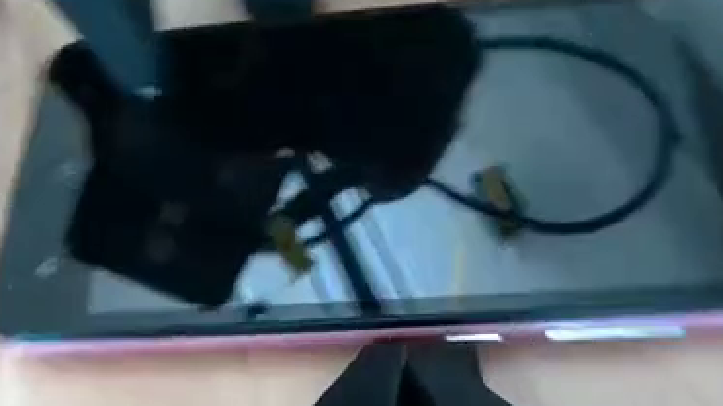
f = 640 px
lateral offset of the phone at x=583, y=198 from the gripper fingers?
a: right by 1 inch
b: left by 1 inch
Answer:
a
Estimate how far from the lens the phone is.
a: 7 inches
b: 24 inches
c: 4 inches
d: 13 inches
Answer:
c
